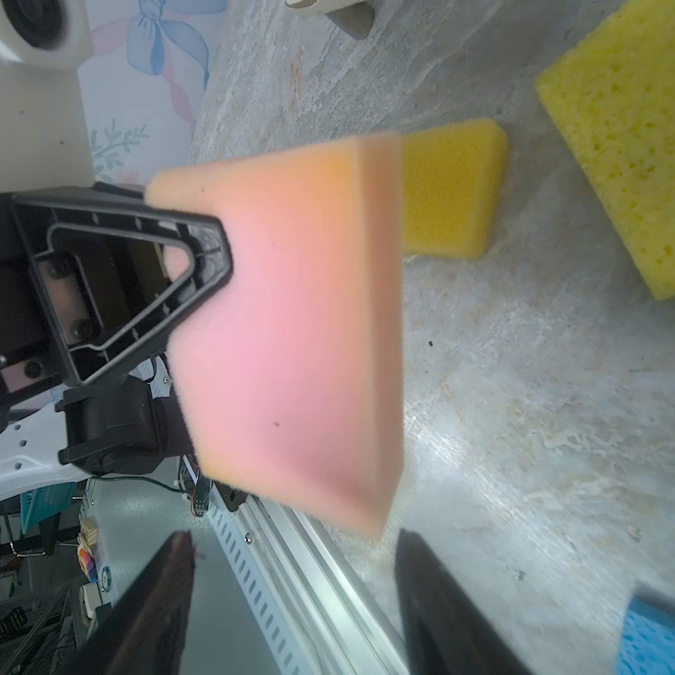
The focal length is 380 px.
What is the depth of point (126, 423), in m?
0.346
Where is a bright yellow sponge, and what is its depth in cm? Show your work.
Position in the image: (454, 156)
Endpoints: (455, 124), (455, 257)
Size in the image = 257 − 124 = 133 px
True size ≈ 7.3 cm
Depth = focal length × true size / size in the image = 380 × 7.3 / 133 = 20.9 cm
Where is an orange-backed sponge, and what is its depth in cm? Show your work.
Position in the image: (286, 352)
Endpoints: (273, 153), (275, 499)
Size in the image = √((275 − 273)² + (499 − 153)²) = 346 px
True size ≈ 9.5 cm
Depth = focal length × true size / size in the image = 380 × 9.5 / 346 = 10.4 cm
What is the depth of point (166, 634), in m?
0.076
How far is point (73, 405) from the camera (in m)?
0.346
